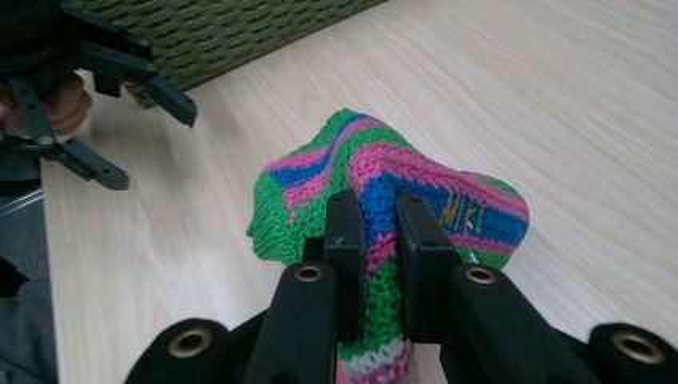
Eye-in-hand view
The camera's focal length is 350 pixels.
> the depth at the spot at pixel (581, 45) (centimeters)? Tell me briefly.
The estimated depth of the spot at pixel (581, 45) from the camera is 31.0cm.
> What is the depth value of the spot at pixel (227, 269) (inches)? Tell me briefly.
The depth of the spot at pixel (227, 269) is 9.8in.
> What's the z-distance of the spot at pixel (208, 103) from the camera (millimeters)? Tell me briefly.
The range from the camera to the spot at pixel (208, 103) is 344mm.
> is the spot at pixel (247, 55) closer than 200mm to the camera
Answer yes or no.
no
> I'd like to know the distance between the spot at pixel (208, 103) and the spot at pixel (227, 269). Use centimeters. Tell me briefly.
The Euclidean distance from the spot at pixel (208, 103) to the spot at pixel (227, 269) measures 17.9cm.
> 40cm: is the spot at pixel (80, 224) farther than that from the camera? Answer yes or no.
no
